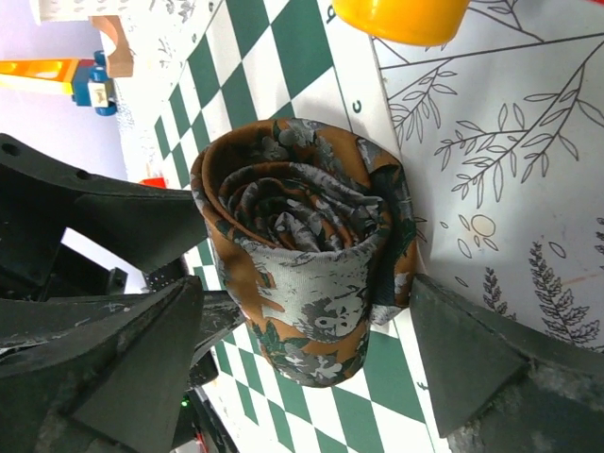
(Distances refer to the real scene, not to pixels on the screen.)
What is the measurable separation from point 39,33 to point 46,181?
0.533m

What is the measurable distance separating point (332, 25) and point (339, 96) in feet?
0.087

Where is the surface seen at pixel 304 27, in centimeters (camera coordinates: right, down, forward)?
(0.1, -8.4, 17.2)

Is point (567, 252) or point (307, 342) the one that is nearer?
point (567, 252)

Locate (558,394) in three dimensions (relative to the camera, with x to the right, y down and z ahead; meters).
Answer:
(0.039, 0.025, 0.060)

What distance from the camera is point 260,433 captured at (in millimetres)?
360

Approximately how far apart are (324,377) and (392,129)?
0.317 feet

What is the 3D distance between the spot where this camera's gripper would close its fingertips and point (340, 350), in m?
0.029

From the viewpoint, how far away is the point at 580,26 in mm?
90

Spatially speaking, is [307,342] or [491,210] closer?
[491,210]

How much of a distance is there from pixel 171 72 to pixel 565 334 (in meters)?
0.325

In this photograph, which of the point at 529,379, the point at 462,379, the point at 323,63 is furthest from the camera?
the point at 323,63

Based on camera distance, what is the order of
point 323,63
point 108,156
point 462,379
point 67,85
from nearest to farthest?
1. point 462,379
2. point 323,63
3. point 67,85
4. point 108,156

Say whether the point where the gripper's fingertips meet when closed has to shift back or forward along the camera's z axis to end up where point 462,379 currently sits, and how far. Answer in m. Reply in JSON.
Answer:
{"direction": "back", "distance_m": 0.051}

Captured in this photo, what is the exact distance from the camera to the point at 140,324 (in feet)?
0.316

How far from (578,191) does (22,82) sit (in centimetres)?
64.5

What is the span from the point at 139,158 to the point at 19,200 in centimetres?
35.1

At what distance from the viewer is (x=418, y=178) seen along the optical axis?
140 mm

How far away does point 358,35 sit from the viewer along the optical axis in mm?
147

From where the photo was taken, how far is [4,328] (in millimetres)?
136

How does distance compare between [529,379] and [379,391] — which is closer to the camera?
[529,379]

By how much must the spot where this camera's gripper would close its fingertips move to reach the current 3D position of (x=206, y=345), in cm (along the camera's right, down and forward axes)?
(-4.1, 3.0, 2.0)

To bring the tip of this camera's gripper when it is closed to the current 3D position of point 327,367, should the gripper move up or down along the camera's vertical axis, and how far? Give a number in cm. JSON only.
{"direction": "down", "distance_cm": 3.4}

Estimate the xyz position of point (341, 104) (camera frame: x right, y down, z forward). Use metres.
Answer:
(0.016, -0.049, 0.164)

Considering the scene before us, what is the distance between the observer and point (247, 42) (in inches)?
8.49

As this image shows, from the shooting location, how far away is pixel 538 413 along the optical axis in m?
0.066

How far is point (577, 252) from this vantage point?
10.1 cm
